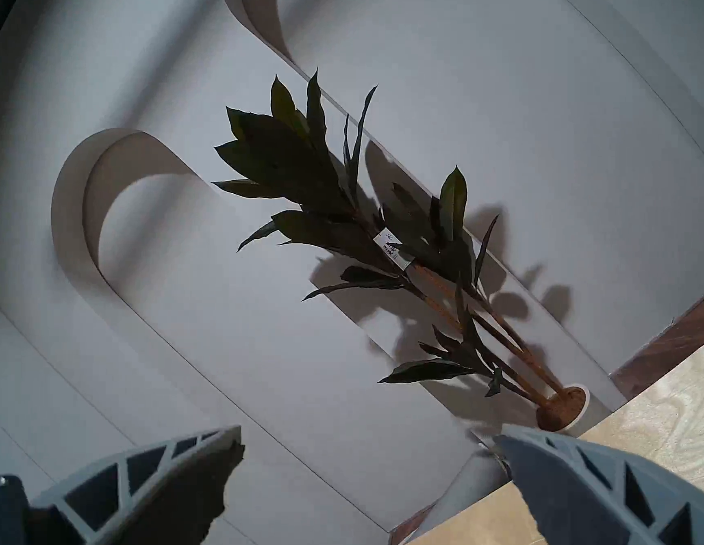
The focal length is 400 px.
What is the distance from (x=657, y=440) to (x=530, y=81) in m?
1.360

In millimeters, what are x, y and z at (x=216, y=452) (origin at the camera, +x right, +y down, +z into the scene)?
(-34, 43, 91)

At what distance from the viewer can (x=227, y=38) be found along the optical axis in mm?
1305

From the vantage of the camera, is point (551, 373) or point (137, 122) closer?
point (551, 373)

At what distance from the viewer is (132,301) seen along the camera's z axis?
1.845m

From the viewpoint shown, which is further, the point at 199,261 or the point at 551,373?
the point at 199,261

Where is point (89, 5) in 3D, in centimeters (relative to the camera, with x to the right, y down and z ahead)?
(-102.8, -106.2, 139.2)

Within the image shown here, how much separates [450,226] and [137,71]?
4.093 feet

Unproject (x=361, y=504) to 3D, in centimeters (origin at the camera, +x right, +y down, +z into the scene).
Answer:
(3.5, 114.5, 181.8)

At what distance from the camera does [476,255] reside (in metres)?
1.299

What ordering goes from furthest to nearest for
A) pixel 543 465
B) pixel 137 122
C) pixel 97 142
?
1. pixel 97 142
2. pixel 137 122
3. pixel 543 465

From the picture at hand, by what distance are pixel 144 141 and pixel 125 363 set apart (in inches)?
37.38

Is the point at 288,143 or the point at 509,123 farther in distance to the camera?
the point at 509,123

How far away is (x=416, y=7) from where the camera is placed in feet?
4.381

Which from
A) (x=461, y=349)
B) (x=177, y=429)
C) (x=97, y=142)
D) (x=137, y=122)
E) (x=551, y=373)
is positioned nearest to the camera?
(x=461, y=349)

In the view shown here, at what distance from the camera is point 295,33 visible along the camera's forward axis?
56.98 inches

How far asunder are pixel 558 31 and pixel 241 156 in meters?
1.120

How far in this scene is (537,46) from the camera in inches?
50.02

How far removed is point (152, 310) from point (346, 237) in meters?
1.192

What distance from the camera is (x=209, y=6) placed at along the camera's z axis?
1.296m

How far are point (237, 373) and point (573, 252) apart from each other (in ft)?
4.930

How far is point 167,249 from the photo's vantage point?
173.7cm

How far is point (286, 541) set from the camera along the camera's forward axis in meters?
1.729
